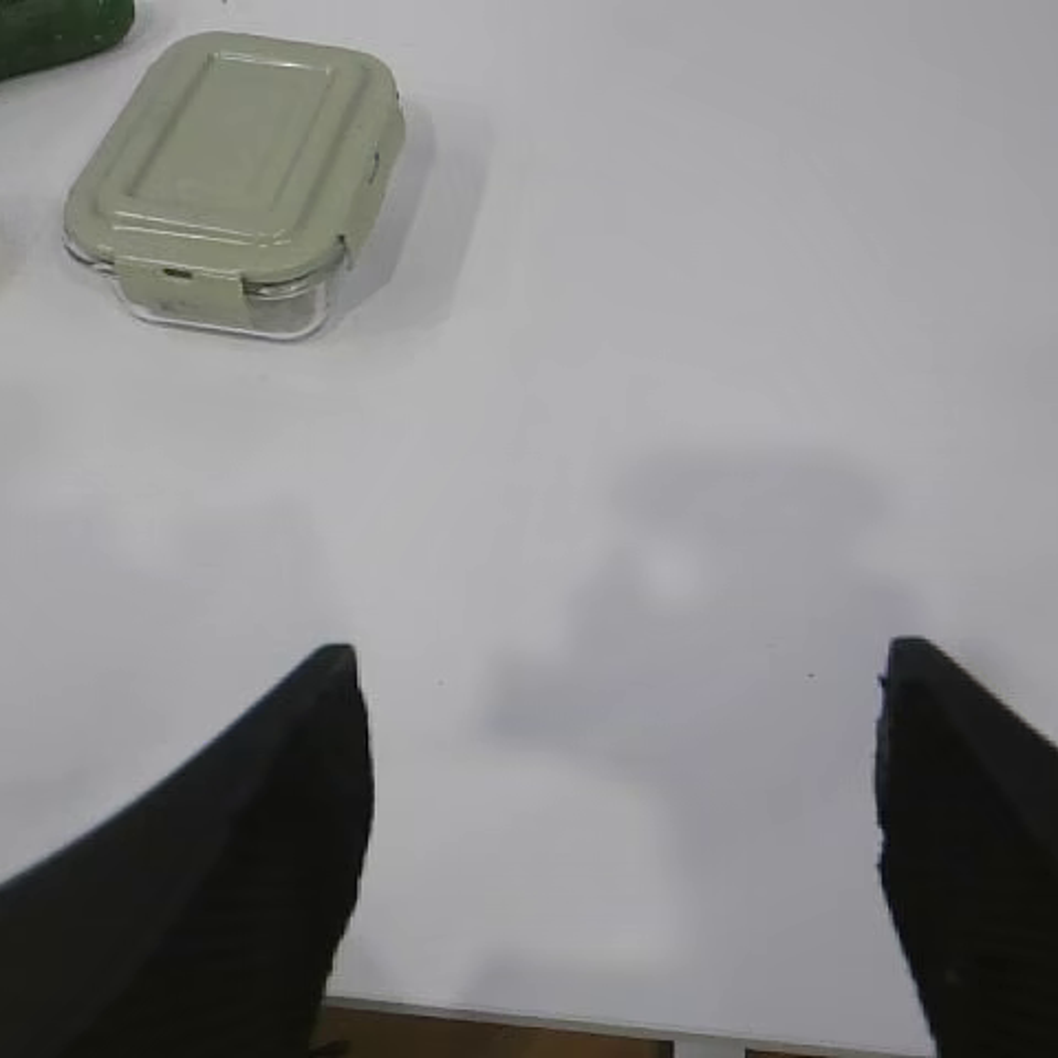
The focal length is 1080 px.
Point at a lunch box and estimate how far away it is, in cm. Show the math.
Position in the image: (243, 175)
Opposite edges: (122, 112), (362, 244)
Size in pixels = sqrt((362 - 122)**2 + (244 - 112)**2) = 274 px
Physical size ~ 10.6 cm
Depth = focal length * physical size / size in pixels = 1080 * 10.6 / 274 = 41.8 cm
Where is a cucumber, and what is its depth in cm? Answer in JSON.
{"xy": [18, 38], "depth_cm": 50.6}
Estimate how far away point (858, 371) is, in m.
0.46
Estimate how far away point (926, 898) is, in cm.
10.3
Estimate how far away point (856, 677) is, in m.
0.38
